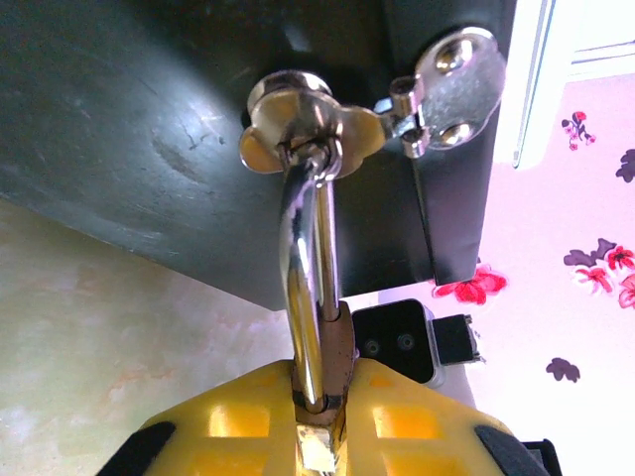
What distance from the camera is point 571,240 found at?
59.9 centimetres

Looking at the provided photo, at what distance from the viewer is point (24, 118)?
0.065 m

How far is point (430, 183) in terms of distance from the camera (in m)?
0.086

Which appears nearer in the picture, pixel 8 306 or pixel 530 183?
pixel 8 306

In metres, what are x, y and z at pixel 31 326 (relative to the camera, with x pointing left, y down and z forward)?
(0.079, 0.025, 0.106)

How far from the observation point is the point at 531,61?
236 millimetres

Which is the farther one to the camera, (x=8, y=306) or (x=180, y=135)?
(x=8, y=306)

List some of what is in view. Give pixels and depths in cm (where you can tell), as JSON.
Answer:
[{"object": "metal ring", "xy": [308, 124]}, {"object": "silver latch plate", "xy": [456, 84], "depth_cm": 5.5}, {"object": "padlock", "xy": [303, 258], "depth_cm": 5.5}]

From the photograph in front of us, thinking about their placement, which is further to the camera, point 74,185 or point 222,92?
point 74,185

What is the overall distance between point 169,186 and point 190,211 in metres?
0.011

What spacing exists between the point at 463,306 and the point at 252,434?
609 millimetres

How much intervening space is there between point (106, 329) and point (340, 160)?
0.357ft

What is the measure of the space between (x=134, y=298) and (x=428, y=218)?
4.22 inches

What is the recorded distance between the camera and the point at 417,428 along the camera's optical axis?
0.072 m

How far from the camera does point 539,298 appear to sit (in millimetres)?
593

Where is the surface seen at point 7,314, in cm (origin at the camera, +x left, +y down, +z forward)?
(8.1, 2.0, 10.1)

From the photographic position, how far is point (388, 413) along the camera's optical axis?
0.230 ft

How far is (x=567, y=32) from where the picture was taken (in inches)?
8.31
